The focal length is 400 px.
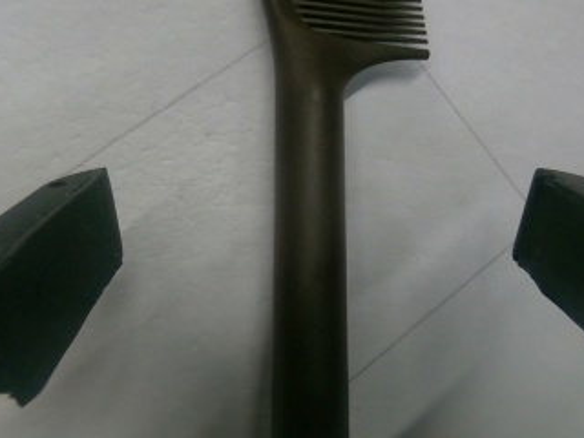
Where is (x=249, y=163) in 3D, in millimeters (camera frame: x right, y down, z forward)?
(-12, -16, 115)

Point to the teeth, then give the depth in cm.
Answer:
(365, 24), 11.4 cm

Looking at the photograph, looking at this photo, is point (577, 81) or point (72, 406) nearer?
point (72, 406)

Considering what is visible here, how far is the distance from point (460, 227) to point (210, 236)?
0.242 ft

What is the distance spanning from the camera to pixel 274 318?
87mm

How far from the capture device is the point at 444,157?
0.12 m

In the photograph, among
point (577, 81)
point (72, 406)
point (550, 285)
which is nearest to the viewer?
point (550, 285)

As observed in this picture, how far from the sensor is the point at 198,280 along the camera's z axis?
11.1 centimetres

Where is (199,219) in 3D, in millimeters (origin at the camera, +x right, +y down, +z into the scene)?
(-26, 0, 112)

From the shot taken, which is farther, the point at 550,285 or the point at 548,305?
the point at 548,305

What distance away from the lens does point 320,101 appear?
106 mm

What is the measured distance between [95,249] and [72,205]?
0.01 meters

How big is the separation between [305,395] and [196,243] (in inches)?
2.04

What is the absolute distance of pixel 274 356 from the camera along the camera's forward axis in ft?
0.28

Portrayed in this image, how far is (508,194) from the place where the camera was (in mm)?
121

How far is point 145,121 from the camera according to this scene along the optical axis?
114 mm

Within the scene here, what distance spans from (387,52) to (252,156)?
4.9 centimetres

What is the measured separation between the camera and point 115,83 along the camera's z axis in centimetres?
11.4
